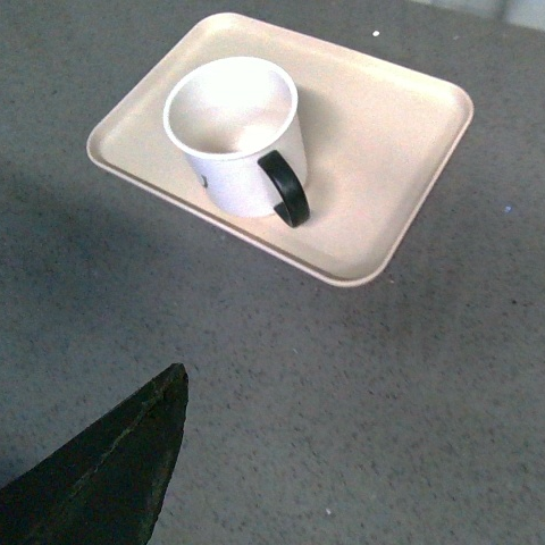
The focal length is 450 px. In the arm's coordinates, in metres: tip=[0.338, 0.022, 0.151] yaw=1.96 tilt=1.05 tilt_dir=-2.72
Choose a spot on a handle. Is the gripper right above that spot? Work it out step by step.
Handle: at (294, 210)
Spot straight below the gripper: (370, 481)
Error right in the picture ≈ -0.048 m
Error up in the picture ≈ 0.168 m
Picture right, in the arm's axes = (cos(yaw), sin(yaw)) = (cos(1.96), sin(1.96)) = (-0.379, 0.925)
Picture up, in the arm's axes = (-sin(yaw), cos(yaw)) = (-0.925, -0.379)
Move = error right × picture right + error up × picture up = -0.048 × (-0.379, 0.925) + 0.168 × (-0.925, -0.379) = (-0.137, -0.108) m
Goal = tip + move = (0.338, 0.022) + (-0.137, -0.108) = (0.201, -0.086) m
Distance to move = √((-0.137)² + (-0.108)²) = 0.174 m
Lined up (within 0.02 m)? 0.174 ≥ 0.02, so no
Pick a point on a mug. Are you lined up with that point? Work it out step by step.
Mug: at (231, 112)
Spot straight below the gripper: (370, 481)
Error right in the picture ≈ -0.105 m
Error up in the picture ≈ 0.266 m
Picture right, in the arm's axes = (cos(yaw), sin(yaw)) = (cos(1.96), sin(1.96)) = (-0.379, 0.925)
Picture up, in the arm's axes = (-sin(yaw), cos(yaw)) = (-0.925, -0.379)
Move = error right × picture right + error up × picture up = -0.105 × (-0.379, 0.925) + 0.266 × (-0.925, -0.379) = (-0.206, -0.198) m
Goal = tip + move = (0.338, 0.022) + (-0.206, -0.198) = (0.132, -0.176) m
Distance to move = √((-0.206)² + (-0.198)²) = 0.286 m
Lined up (within 0.02 m)? 0.286 ≥ 0.02, so no
